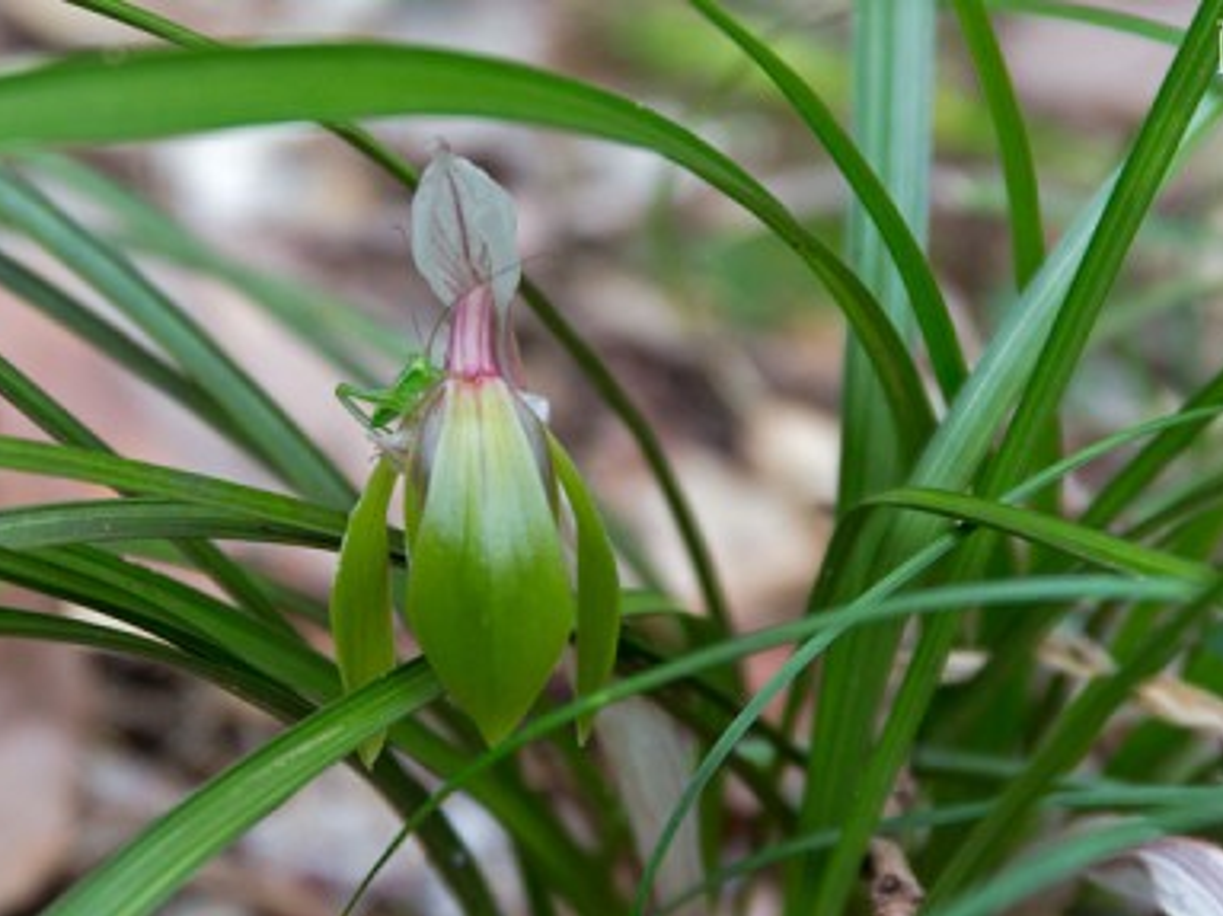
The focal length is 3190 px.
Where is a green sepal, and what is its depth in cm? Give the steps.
Position in the image: (486, 560)
Edge pixels: (477, 381), (496, 742)
Span in pixels = sqrt((496 - 477)^2 + (742 - 381)^2) = 361 px
Physical span ≈ 3.2 cm
Depth = focal length * physical span / span in pixels = 3190 * 3.2 / 361 = 28.3 cm
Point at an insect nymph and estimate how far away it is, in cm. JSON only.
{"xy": [391, 400], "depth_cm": 29.6}
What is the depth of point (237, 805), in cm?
28.2
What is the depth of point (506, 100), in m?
0.257
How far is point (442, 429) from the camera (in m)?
0.289
